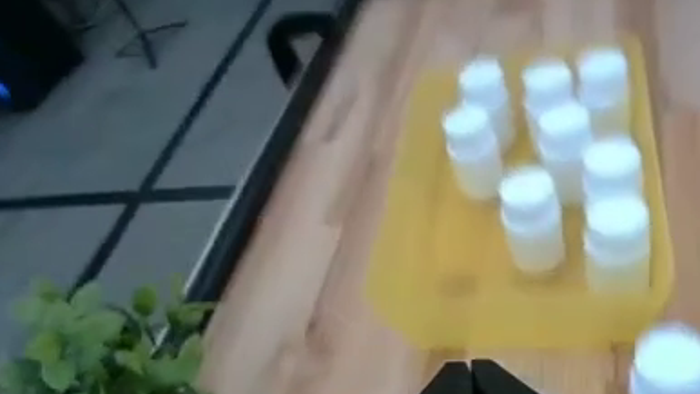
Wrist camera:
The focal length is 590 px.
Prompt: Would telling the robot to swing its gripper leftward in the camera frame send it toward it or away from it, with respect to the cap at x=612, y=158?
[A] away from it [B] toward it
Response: A

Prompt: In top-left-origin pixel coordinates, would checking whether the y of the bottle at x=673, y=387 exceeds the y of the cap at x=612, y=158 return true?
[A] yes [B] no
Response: A

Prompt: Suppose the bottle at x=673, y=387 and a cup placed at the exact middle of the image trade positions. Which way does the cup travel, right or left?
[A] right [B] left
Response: A

